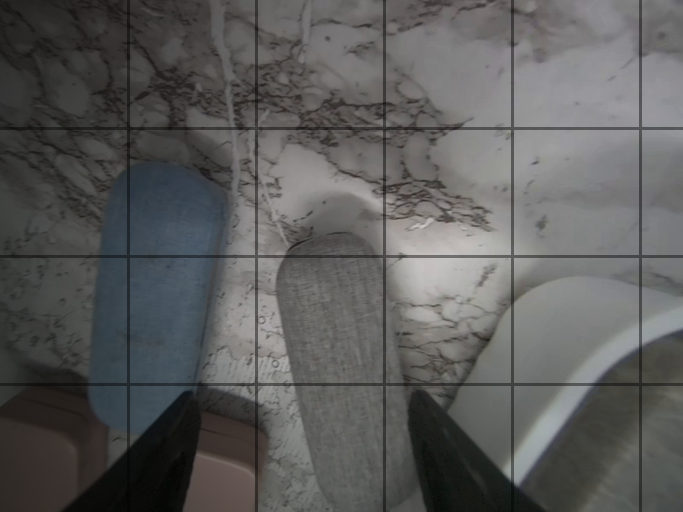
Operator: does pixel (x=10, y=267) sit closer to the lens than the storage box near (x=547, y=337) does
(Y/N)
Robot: N
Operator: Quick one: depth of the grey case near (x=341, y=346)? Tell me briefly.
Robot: The camera is 6.1 in from the grey case near (x=341, y=346).
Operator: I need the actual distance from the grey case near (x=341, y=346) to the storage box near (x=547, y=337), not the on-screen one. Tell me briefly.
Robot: Somewhere around 3.7 in.
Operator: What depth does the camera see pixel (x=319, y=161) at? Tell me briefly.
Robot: Approximately 6.5 in.
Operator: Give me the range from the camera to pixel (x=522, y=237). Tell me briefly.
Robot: It's about 7.1 in away.
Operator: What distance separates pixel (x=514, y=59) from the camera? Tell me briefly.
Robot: 6.3 in from the camera.
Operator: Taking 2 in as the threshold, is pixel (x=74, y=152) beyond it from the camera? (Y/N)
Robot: Y
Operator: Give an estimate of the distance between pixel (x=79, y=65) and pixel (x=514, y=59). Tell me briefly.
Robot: Roughly 9.4 in in a straight line.
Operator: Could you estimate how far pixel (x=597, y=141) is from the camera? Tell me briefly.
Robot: About 6.7 in.
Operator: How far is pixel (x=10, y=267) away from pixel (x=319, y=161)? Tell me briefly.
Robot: The distance is about 8.6 in.
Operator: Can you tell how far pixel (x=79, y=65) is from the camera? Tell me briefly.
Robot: It's 5.7 in away.
